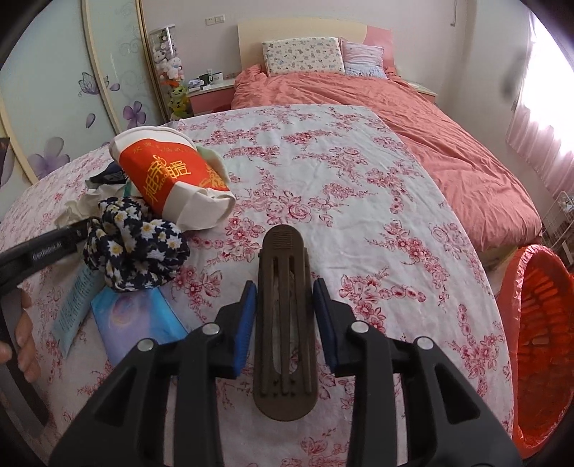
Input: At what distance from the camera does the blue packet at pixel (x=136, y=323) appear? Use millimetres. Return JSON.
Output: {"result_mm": 95}
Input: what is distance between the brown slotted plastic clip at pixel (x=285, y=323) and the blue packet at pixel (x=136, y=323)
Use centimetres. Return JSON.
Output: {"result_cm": 8.3}
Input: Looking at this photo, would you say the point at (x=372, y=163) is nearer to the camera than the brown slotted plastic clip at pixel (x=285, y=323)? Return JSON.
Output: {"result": false}
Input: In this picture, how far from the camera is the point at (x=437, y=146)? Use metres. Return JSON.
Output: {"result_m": 0.757}
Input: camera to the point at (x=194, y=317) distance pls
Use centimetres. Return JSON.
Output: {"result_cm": 12.0}
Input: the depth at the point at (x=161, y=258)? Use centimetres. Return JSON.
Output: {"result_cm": 10.2}
